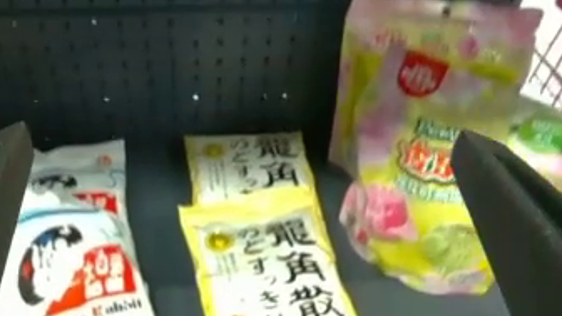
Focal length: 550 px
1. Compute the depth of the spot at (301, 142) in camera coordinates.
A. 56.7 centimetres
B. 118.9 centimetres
A.
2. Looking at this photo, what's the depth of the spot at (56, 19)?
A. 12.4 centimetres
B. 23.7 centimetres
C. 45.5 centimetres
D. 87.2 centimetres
C.
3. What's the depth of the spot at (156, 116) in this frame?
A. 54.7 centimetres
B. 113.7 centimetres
A.
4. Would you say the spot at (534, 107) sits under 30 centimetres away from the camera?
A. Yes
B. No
B.
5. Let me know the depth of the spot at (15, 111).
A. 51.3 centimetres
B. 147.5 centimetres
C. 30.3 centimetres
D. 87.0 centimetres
A.
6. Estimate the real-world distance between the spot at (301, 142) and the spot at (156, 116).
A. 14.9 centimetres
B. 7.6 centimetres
A.
